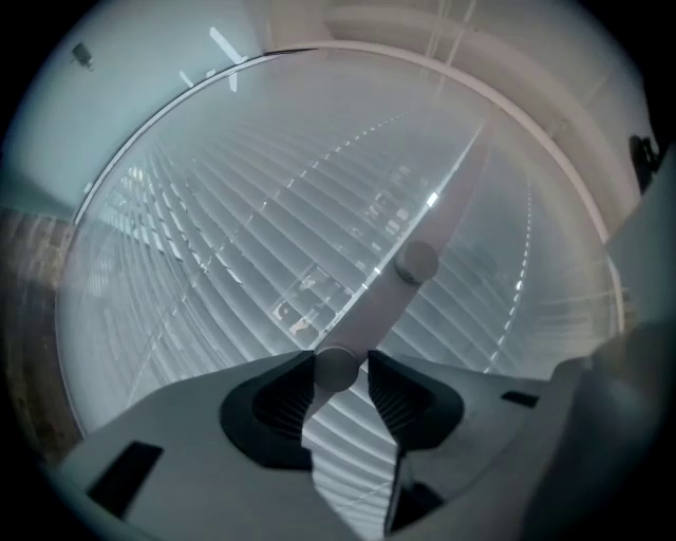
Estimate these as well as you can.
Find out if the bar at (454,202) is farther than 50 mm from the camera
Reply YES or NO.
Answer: YES
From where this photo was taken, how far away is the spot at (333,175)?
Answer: Approximately 19 cm.
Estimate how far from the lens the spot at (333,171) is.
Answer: It's roughly 19 cm from the lens.
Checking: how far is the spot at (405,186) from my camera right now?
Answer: That's 18 cm.
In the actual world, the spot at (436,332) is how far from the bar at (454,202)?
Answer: Roughly 13 cm.
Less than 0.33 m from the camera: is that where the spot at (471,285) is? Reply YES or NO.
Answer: YES
